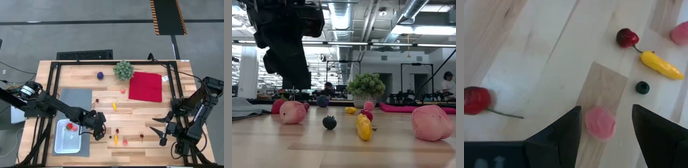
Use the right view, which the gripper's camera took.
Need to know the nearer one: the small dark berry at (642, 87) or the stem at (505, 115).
The stem
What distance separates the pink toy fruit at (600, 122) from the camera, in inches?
5.9 inches
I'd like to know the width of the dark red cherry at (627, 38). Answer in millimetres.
24 millimetres
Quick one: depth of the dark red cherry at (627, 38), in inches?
6.6 inches
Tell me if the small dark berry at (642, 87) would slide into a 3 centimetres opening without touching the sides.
Yes
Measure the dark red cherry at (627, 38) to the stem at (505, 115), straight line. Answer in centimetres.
14.6 centimetres
